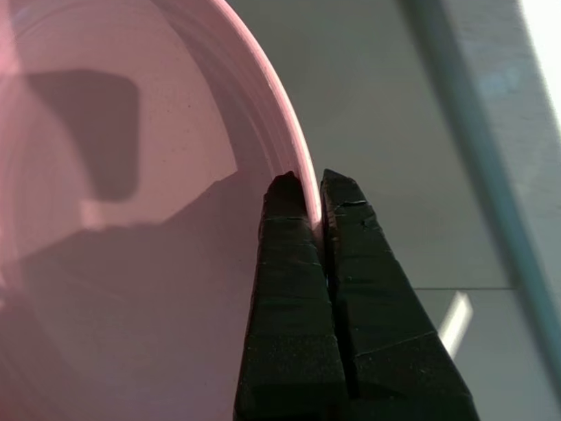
**What's the depth of the surface at [109, 347] in this frame?
Options: 0.166 m | 0.410 m | 0.261 m | 0.645 m**
0.166 m

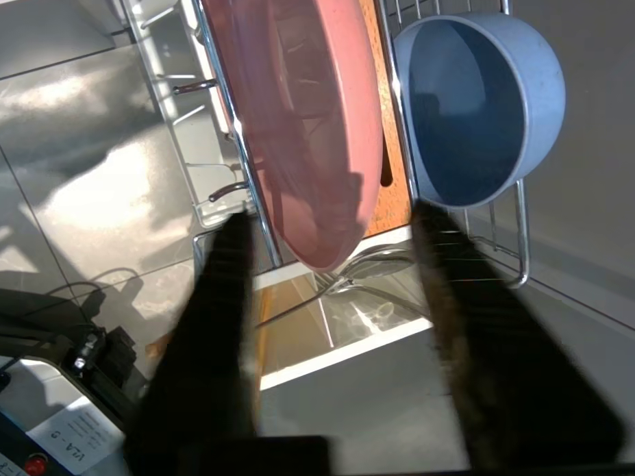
**What's the depth of the blue-grey bowl at [477, 109] in this frame?
Options: 0.166 m | 0.374 m | 0.110 m | 0.249 m**
0.249 m

